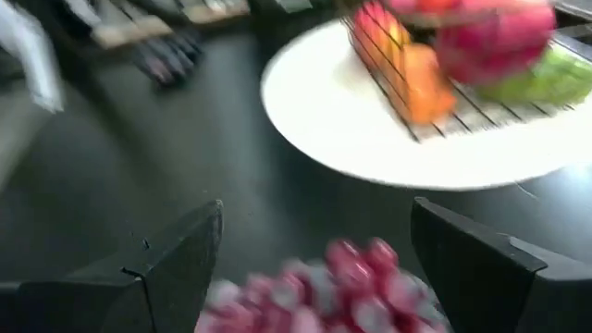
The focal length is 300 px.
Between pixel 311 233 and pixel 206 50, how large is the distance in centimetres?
40.9

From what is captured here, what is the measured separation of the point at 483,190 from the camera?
9.33 inches

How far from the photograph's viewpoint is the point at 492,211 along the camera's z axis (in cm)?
22.3

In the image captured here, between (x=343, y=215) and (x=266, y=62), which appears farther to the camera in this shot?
(x=266, y=62)

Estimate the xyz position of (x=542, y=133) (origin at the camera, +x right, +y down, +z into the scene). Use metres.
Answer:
(0.223, -0.027, 0.266)

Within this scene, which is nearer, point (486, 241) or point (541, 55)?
point (486, 241)

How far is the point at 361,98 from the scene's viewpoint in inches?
13.54

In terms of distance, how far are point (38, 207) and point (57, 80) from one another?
29.2cm

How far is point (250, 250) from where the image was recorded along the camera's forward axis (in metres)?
0.232

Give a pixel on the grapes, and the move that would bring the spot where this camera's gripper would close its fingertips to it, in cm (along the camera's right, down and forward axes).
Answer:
(345, 292), offset (1.5, 4.6, 4.1)

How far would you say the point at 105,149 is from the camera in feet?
1.167

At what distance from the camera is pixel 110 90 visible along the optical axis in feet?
1.527

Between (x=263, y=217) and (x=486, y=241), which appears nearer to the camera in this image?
(x=486, y=241)

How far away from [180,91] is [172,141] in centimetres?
11.5

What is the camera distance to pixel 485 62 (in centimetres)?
22.2

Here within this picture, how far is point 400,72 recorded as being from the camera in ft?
0.911

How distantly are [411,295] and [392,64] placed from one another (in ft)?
0.736

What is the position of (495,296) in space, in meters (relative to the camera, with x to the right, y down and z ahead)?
(0.046, 0.030, 0.067)
